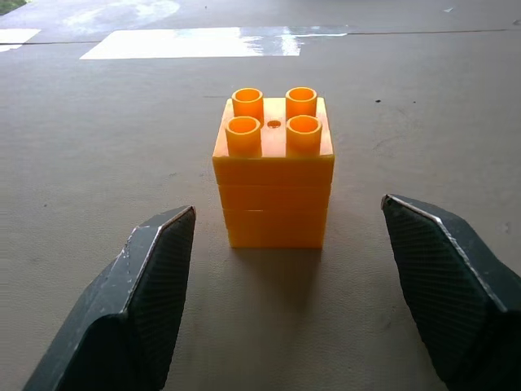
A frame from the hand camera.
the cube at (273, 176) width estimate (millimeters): 35
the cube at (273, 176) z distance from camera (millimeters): 95
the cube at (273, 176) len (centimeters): 5.4
